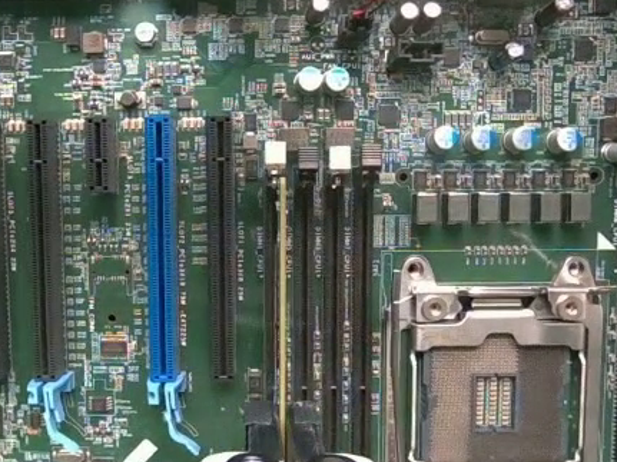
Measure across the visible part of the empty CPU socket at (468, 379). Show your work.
Real size ≈ 7.4 cm
Edges: (394, 379), (601, 381)
Size in pixels = √((601 − 394)² + (381 − 379)²) = 207 px
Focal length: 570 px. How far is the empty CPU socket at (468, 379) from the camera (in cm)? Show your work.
Depth = focal length × real size / size in pixels = 570 × 7.4 / 207 = 20.4 cm
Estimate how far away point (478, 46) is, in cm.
19.3
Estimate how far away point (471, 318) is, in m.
0.192
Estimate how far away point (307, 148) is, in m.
0.179
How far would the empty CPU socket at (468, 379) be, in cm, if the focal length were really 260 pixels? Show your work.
Depth = focal length × real size / size in pixels = 260 × 7.4 / 207 = 9.3 cm
